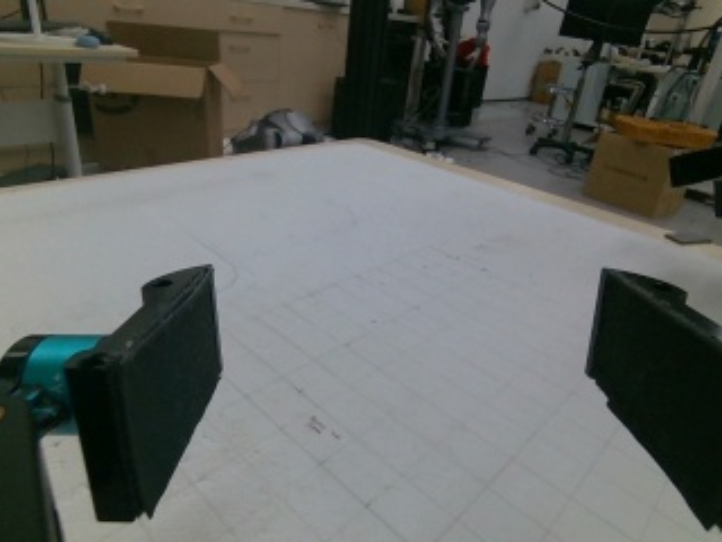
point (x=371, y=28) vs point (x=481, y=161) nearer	Point (x=371, y=28)
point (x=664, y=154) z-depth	238 centimeters
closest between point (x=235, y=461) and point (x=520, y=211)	Point (x=235, y=461)
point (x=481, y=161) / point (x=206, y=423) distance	323 centimeters
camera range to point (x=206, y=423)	19 centimeters
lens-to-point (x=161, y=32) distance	223 centimeters
